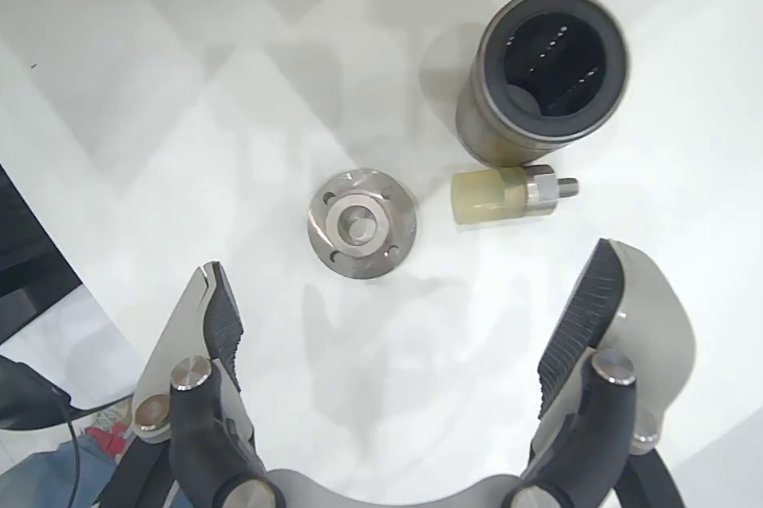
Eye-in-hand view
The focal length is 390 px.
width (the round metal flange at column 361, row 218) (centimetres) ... 5.8
